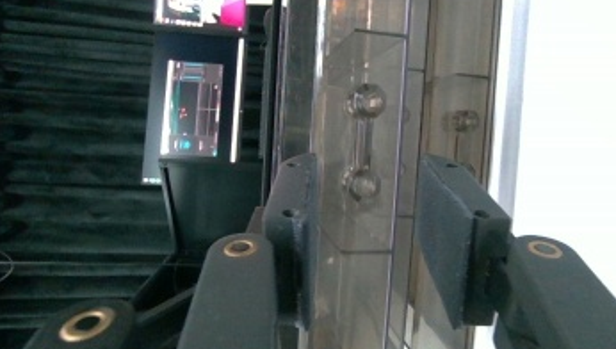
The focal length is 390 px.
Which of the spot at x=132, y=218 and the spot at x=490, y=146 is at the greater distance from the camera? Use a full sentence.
When the spot at x=132, y=218 and the spot at x=490, y=146 are compared by camera distance, the farther is the spot at x=132, y=218.

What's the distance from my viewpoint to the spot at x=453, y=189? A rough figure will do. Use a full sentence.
Seen from the camera, the spot at x=453, y=189 lies at a depth of 4 in.

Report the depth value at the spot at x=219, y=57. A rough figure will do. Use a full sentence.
In this image, the depth of the spot at x=219, y=57 is roughly 61 in.

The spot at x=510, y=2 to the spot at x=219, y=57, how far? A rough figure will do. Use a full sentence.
Measured in 3D, the distance from the spot at x=510, y=2 to the spot at x=219, y=57 is 59 in.

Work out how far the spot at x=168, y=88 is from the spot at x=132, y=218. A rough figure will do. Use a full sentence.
The 3D distance between the spot at x=168, y=88 and the spot at x=132, y=218 comes to 27 in.

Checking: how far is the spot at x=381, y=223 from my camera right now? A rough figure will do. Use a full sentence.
From where the picture was taken, the spot at x=381, y=223 is about 5 in away.

